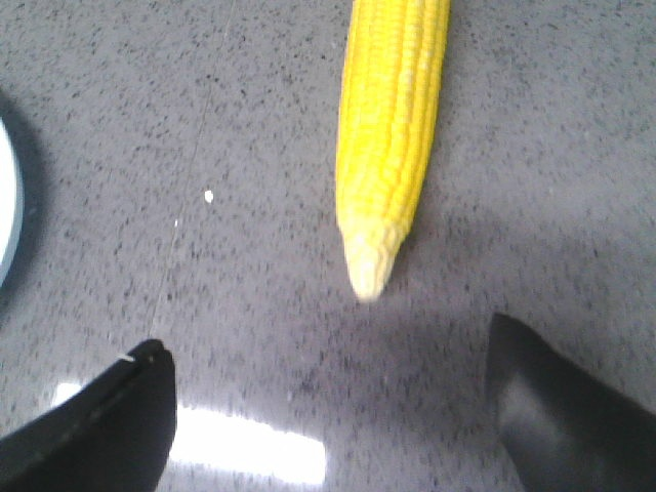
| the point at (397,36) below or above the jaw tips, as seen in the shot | above |
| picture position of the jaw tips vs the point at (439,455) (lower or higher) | higher |
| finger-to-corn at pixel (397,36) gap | 178mm |
